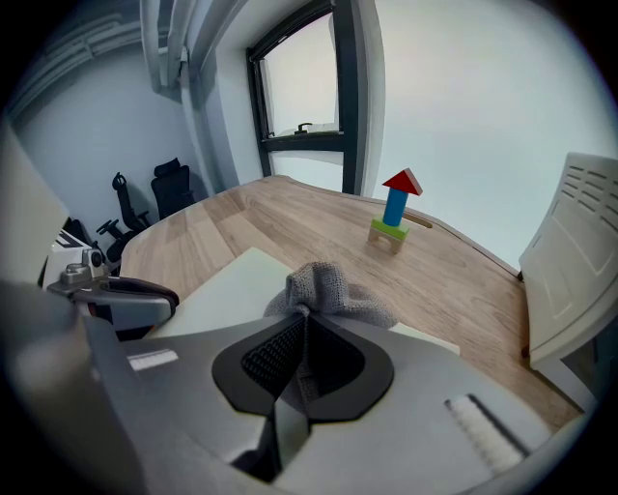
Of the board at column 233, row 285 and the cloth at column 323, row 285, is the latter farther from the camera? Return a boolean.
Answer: false
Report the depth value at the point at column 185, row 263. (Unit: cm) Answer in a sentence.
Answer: Seen from the camera, the point at column 185, row 263 lies at a depth of 24.8 cm.
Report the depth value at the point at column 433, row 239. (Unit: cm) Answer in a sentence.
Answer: The point at column 433, row 239 has a depth from the camera of 25.3 cm.
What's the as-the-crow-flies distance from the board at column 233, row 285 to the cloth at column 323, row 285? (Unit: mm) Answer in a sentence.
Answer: The estimated distance from the cloth at column 323, row 285 to the board at column 233, row 285 is 94 mm.
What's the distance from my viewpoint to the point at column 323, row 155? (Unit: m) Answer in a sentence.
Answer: From the viewpoint of this photo, the point at column 323, row 155 is 0.793 m away.
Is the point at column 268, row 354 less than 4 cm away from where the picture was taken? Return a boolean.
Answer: false
